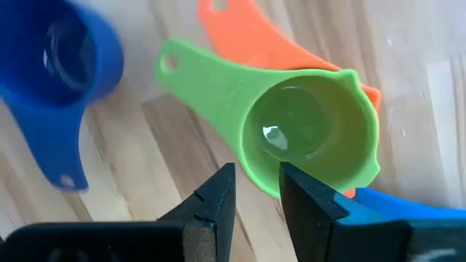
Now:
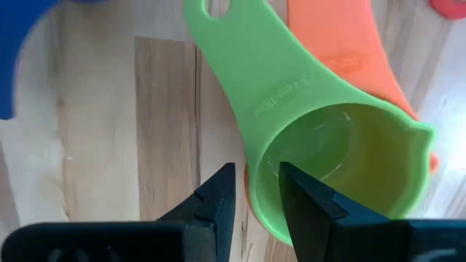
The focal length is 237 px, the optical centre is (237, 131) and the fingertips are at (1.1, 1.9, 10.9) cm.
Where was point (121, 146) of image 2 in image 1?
[162, 184]
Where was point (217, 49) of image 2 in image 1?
[184, 87]
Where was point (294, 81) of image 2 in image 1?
[234, 86]
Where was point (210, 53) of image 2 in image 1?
[180, 92]
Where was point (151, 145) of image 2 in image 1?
[182, 176]
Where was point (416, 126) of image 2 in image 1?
[338, 75]
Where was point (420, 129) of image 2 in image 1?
[343, 76]
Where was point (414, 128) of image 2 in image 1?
[338, 77]
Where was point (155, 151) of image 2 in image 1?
[186, 178]
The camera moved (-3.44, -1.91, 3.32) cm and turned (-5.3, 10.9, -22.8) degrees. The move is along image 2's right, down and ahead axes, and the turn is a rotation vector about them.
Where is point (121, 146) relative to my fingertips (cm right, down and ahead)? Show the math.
Match in image 1: (162, 184)
Lens distortion: small
Without the rotation = (162, 184) rotated by (5.3, -10.9, 22.8) degrees = (99, 121)
Shift in y = 121 - 146 = -25 px
Pixels from centre = 121 - 131 = -10 px
Depth = (focal length × move down - pixels from centre × move ahead) / shift = (237 × (-1.91) - (-10) × 3.32) / (-25) = (-452.67 - (-33.2)) / (-25) = -419.47 / (-25) = 16.8 cm
Right of the camera = (x - centre x) × depth / focal length = (121 - 237) × 16.8 / 237 = -8.2 cm
Down from the camera = (y - centre y) × depth / focal length = (146 - 131) × 16.8 / 237 = 1.1 cm
Offset = (right, down, depth) - fingertips = (-8.2, 1.1, 16.8) - (1.1, 1.9, 10.9) = (-9.3, -0.8, 5.9) cm
Would closing now pinch that exact spot? no
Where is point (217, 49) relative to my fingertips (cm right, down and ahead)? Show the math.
Match in image 1: (184, 87)
Lens distortion: small
Without the rotation = (184, 87) rotated by (5.3, -10.9, 22.8) degrees = (161, 33)
Shift in x = 161 - 217 = -56 px
Pixels from centre = 161 - 237 = -76 px
Depth = (focal length × move right - pixels from centre × move ahead) / shift = (237 × (-3.44) - (-76) × 3.32) / (-56) = (-815.28 - (-252.32)) / (-56) = -562.96 / (-56) = 10.1 cm
Right of the camera = (x - centre x) × depth / focal length = (217 - 237) × 10.1 / 237 = -0.9 cm
Down from the camera = (y - centre y) × depth / focal length = (49 - 131) × 10.1 / 237 = -3.5 cm
Offset = (right, down, depth) - fingertips = (-0.9, -3.5, 10.1) - (1.1, 1.9, 10.9) = (-2.0, -5.4, -0.8) cm
Would closing now pinch that exact spot? no
